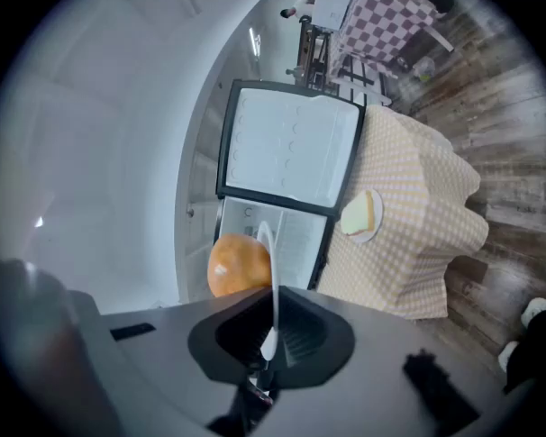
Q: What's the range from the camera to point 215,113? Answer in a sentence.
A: The photo places point 215,113 at a depth of 9 ft.
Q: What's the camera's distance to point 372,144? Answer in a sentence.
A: In this image, the depth of point 372,144 is roughly 1 ft.
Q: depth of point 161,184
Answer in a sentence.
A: Looking through the camera, point 161,184 is about 4 ft away.
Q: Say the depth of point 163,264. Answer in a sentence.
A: The camera is separated from point 163,264 by 5 ft.
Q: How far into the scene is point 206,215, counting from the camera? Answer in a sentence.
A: The estimated depth of point 206,215 from the camera is 12 ft.
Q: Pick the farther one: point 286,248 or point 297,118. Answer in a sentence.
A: Of point 286,248 and point 297,118, the one farther from the camera is point 286,248.
